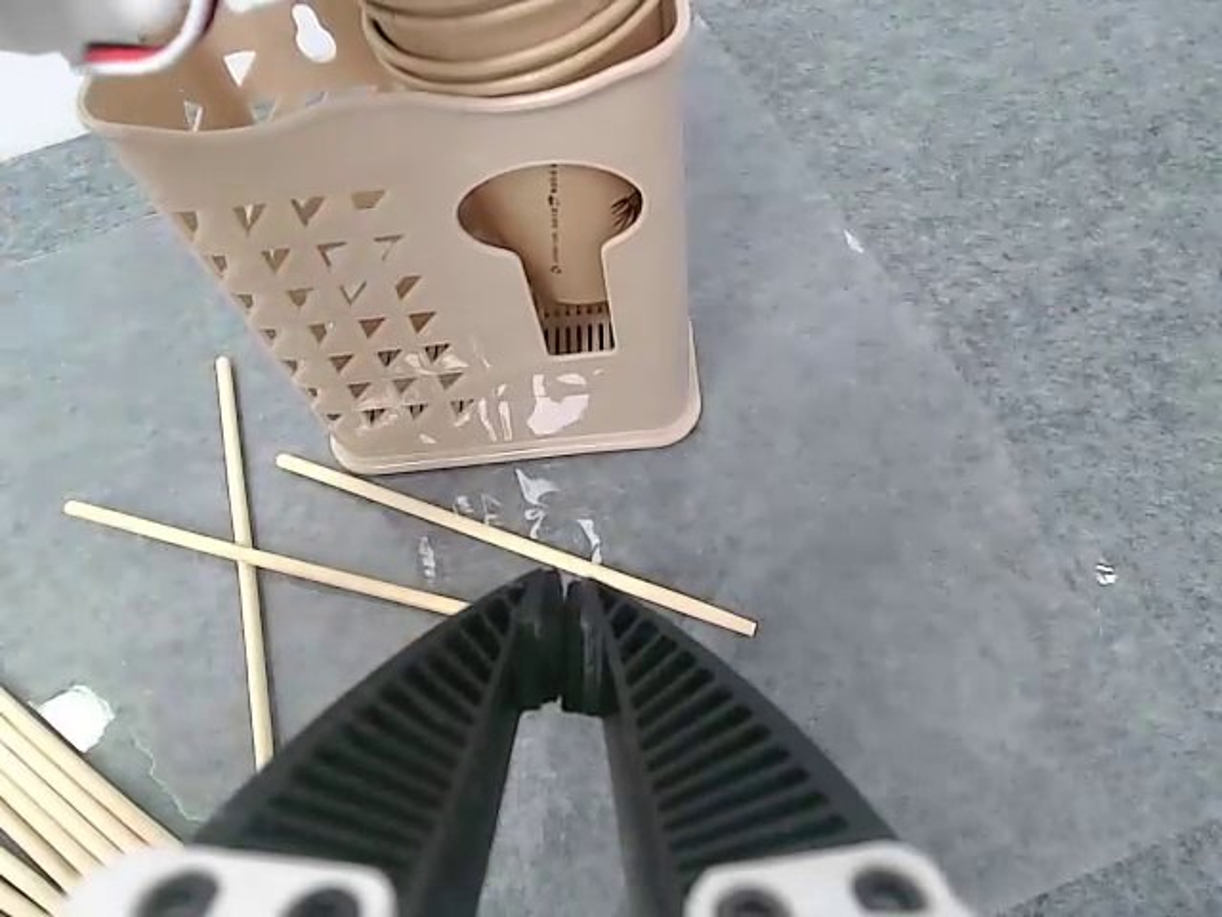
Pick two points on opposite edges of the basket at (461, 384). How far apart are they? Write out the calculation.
Actual size: about 13.6 cm
Edge pixels: (188, 239), (687, 229)
Size in pixels = sqrt((687 - 188)^2 + (239 - 229)^2) = 499 px
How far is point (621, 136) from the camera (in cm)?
21.1
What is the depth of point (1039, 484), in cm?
30.4
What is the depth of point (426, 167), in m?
0.21
